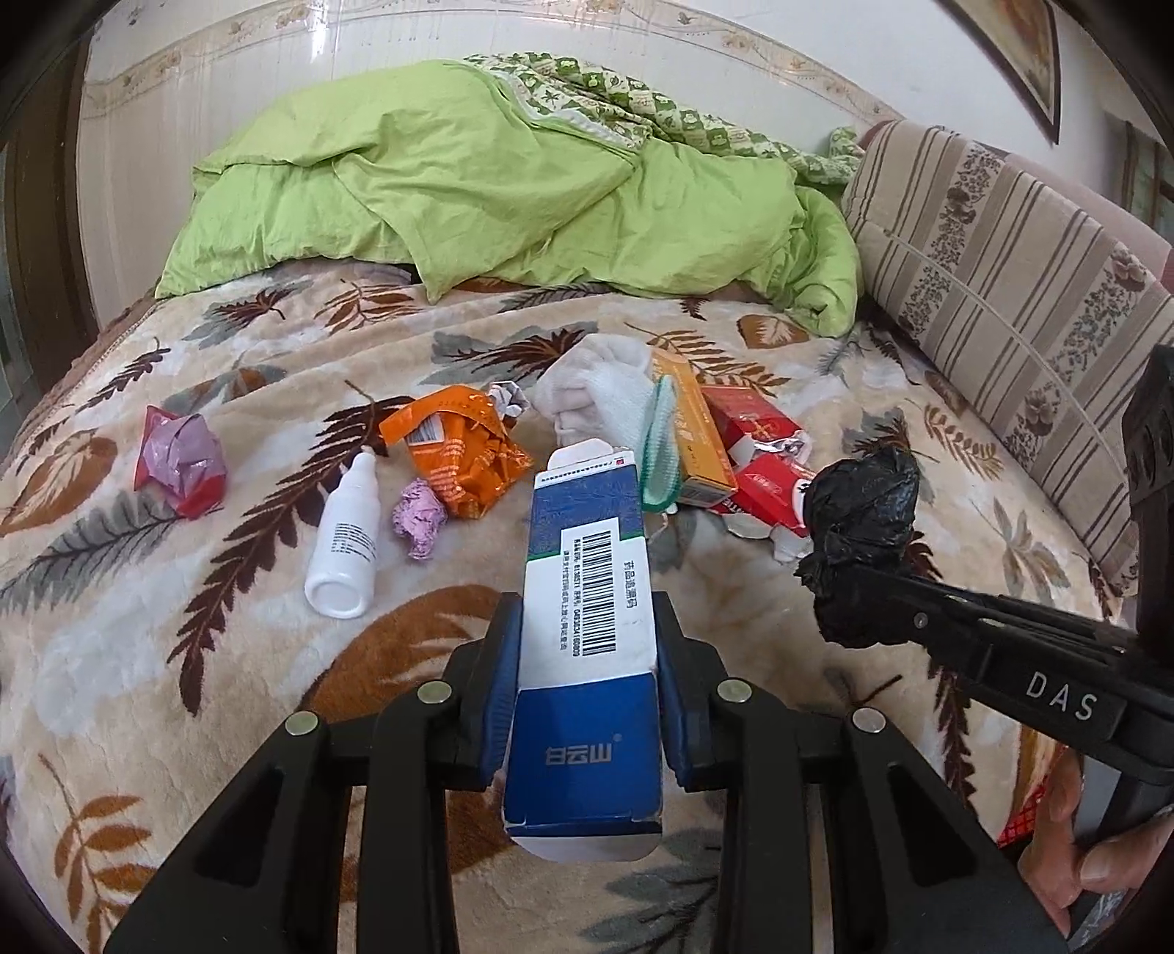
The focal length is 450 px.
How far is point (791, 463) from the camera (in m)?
0.262
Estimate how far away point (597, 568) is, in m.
0.116
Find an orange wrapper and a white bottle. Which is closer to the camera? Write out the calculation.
Orange wrapper: at (461, 456), depth ≈ 20.8 cm
White bottle: at (344, 543), depth ≈ 16.6 cm
Comparison: 16.6 < 20.8
Closer to the camera: white bottle
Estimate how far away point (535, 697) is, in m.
0.095
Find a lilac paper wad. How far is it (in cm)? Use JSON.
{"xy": [417, 517], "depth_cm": 20.3}
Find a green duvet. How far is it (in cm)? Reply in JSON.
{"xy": [513, 191], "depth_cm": 43.4}
